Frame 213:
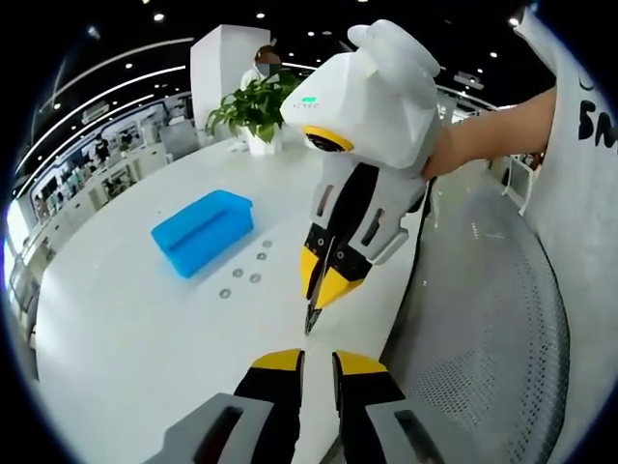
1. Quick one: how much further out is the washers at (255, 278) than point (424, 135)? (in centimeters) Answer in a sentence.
Seen from the camera, the washers at (255, 278) lie further off than point (424, 135) by about 19.3 cm.
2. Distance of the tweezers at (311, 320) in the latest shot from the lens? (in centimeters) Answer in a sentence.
Relative to the camera, the tweezers at (311, 320) in the latest shot sits at a depth of 20.5 cm.
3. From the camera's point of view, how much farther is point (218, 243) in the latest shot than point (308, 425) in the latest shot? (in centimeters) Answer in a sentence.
The depth of point (218, 243) in the latest shot exceeds that of point (308, 425) in the latest shot by 15.4 cm.
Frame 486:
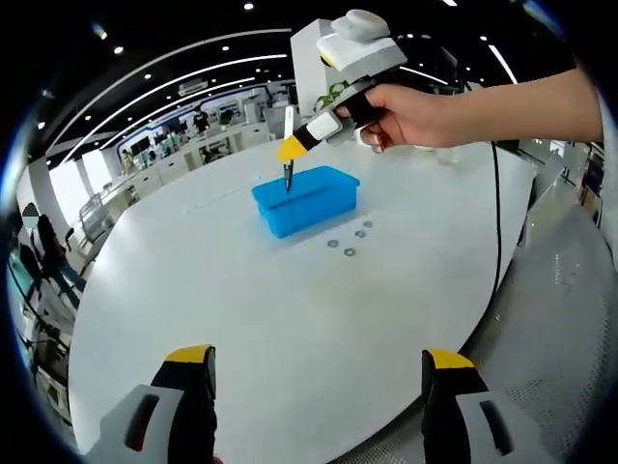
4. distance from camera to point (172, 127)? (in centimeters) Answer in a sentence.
From where the picture was taken, point (172, 127) is about 321.5 cm away.
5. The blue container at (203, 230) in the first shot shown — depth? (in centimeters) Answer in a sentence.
The blue container at (203, 230) in the first shot shown has a depth from the camera of 35.1 cm.
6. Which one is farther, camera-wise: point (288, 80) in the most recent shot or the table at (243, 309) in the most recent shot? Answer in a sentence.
In terms of distance to the camera, between point (288, 80) in the most recent shot and the table at (243, 309) in the most recent shot the larger belongs to point (288, 80) in the most recent shot.
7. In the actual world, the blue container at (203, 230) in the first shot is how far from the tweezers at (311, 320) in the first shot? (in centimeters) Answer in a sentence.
The vector from the blue container at (203, 230) in the first shot to the tweezers at (311, 320) in the first shot has a length of 28.5 cm.
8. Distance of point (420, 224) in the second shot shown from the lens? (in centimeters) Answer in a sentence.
Point (420, 224) in the second shot shown lies at roughly 31.8 cm from the camera.
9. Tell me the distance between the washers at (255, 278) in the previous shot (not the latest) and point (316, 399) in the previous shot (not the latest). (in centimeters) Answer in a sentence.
Measured point to point, the washers at (255, 278) in the previous shot (not the latest) and point (316, 399) in the previous shot (not the latest) are 18.0 cm apart.
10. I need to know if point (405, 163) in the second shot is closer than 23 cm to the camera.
nope
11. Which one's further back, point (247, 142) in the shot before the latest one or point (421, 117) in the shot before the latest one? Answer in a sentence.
Out of point (247, 142) in the shot before the latest one and point (421, 117) in the shot before the latest one, the one further from the camera is point (247, 142) in the shot before the latest one.
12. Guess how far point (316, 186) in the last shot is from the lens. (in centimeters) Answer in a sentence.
Seen from the camera, point (316, 186) in the last shot lies at a depth of 41.6 cm.
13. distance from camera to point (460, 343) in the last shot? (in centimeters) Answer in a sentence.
From where the picture was taken, point (460, 343) in the last shot is about 16.3 cm away.
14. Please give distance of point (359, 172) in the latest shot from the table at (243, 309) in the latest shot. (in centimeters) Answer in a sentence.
A straight line from point (359, 172) in the latest shot to the table at (243, 309) in the latest shot would be 43.9 cm long.
